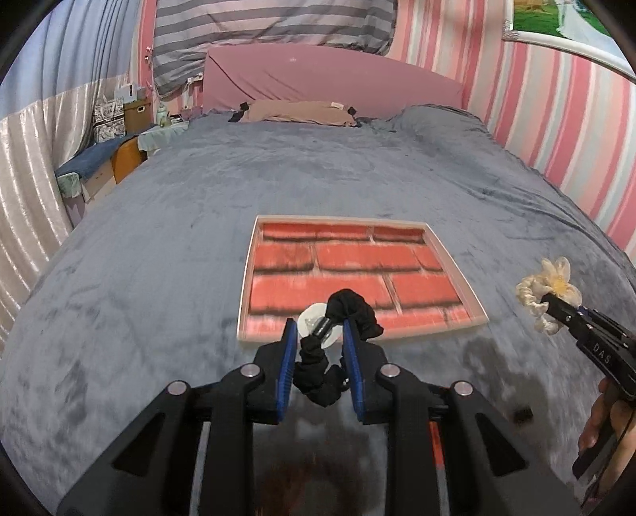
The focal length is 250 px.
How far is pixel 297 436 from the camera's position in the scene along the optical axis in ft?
0.630

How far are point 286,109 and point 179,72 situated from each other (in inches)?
36.87

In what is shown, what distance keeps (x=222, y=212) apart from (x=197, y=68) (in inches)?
64.32

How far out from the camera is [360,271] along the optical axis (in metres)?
0.380

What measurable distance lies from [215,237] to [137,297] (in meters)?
0.175

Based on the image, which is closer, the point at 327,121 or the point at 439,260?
the point at 439,260

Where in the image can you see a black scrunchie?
(349, 314)

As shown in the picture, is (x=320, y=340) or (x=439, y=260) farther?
(x=439, y=260)

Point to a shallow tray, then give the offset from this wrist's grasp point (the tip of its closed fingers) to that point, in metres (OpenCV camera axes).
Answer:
(457, 274), offset (0.230, -0.011, 0.232)

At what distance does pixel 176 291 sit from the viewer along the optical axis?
0.998 feet

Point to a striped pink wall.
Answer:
[556, 119]

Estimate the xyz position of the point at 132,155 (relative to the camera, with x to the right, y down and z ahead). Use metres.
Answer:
(-1.309, -0.736, 1.230)

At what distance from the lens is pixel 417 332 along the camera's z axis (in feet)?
0.871

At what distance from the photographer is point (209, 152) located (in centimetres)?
73.5

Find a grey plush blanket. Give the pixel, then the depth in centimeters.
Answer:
(198, 238), 39.6 centimeters

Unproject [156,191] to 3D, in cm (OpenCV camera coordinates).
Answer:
(-42.3, -17.9, 51.6)

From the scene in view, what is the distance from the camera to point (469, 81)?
130.9 cm

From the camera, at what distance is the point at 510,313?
0.335m

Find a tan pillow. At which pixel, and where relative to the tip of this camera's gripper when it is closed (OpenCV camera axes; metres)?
(294,111), offset (-0.156, -0.964, 1.192)

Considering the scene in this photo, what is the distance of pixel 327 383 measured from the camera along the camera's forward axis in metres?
0.110

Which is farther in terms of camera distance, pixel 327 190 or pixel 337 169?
pixel 337 169

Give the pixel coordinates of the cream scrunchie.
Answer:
(545, 288)

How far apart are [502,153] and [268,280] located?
148.0cm
